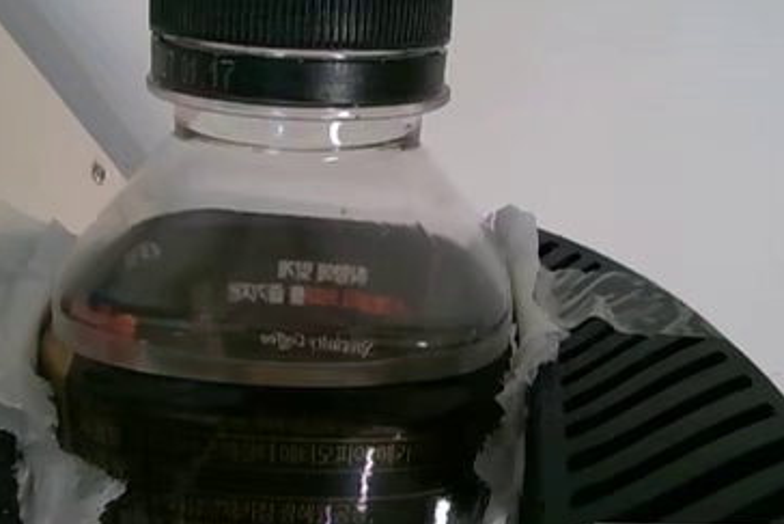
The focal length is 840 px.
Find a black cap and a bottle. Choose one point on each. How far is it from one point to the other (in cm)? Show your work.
Black cap: pixel (259, 22), depth ≈ 9.3 cm
Bottle: pixel (278, 339), depth ≈ 9.1 cm
Difference across the image ≈ 3.5 cm
Depth difference = 9.3 - 9.1 = 0.2 cm
Distance = √(difference across the image² + depth difference²) = √(3.5² + 0.2²) = 3.5 cm
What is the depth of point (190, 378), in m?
0.090
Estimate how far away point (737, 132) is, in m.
0.509
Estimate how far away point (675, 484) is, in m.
0.080
